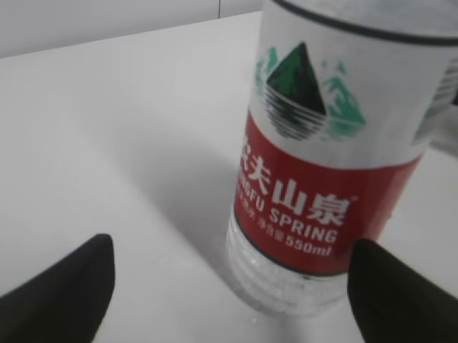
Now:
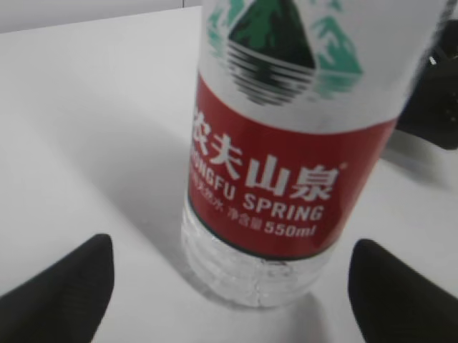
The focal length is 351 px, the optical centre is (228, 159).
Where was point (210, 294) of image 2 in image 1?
[247, 294]
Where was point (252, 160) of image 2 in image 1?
[277, 181]
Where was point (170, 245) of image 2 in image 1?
[211, 251]
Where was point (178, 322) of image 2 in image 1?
[219, 316]
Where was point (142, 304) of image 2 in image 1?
[189, 300]
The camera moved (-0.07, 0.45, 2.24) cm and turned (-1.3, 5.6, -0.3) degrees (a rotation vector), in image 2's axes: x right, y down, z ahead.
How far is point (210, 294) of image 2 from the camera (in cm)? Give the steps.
In image 1: (247, 294)
Lens distortion: small
Corrected for the turn = (247, 294) rotated by (1.3, -5.6, 0.3) degrees = (212, 285)
Shift in y = 285 − 294 = -9 px, too small to triangulate
Depth by eye ≈ 13.6 cm
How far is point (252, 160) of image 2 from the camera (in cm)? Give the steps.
In image 1: (277, 181)
Lens distortion: small
Corrected for the turn = (277, 181) rotated by (1.3, -5.6, 0.3) degrees = (242, 173)
Shift in y = 173 − 160 = 13 px
Pixels from centre = 173 − 159 = 14 px
Depth = (focal length × move down − pixels from centre × move ahead) ÷ shift = (351 × 0.45 − 14 × 2.24) ÷ 13 = (157.95 − 31.36) ÷ 13 = 126.59 ÷ 13 = 9.7 cm
